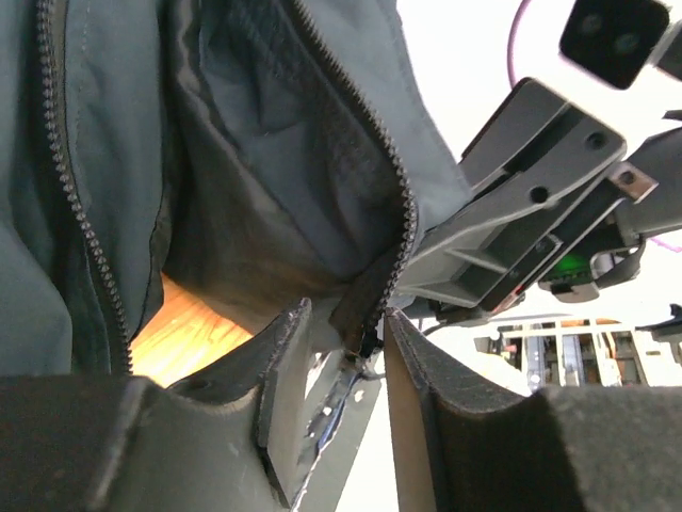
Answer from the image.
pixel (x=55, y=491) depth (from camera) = 2.9 cm
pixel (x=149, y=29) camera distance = 17.0 cm
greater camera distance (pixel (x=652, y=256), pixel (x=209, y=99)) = pixel (x=652, y=256)
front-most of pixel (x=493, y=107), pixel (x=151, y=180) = pixel (x=151, y=180)
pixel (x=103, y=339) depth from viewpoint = 17.7 cm
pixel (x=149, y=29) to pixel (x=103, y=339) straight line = 13.1 cm
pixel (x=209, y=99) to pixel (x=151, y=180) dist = 4.5 cm
